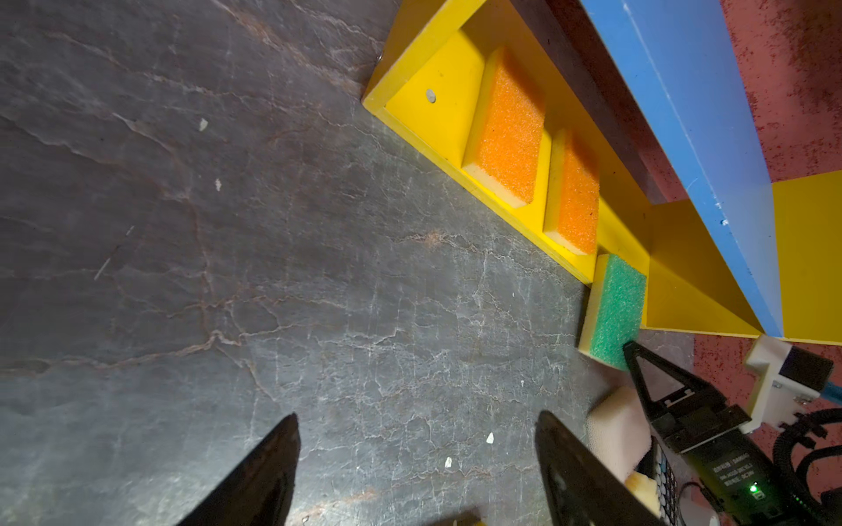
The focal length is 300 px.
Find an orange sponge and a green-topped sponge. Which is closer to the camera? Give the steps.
Orange sponge: pixel (507, 128), depth ~ 24.9 cm
Green-topped sponge: pixel (618, 291), depth ~ 35.7 cm
Compare the depths: 24.9 < 35.7
Answer: orange sponge
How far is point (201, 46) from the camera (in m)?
0.154
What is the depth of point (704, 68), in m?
0.193
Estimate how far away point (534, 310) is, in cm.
30.8
